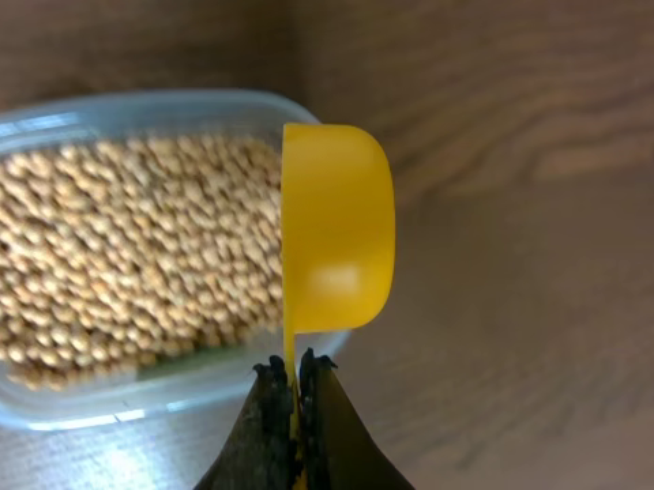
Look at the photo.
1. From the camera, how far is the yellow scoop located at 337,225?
9.7 centimeters
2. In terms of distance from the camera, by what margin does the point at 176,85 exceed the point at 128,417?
6.2 centimeters
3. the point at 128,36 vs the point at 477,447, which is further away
the point at 477,447
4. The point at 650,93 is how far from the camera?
32.3 centimeters
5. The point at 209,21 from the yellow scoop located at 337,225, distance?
18.3 centimeters
